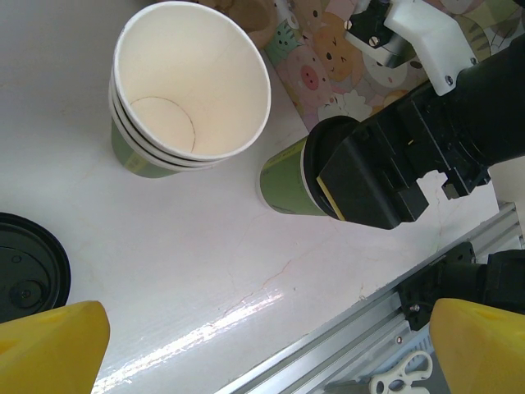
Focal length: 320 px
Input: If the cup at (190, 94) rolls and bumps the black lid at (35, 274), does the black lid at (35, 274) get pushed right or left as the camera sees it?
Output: left
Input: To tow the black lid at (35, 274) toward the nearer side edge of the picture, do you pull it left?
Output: yes
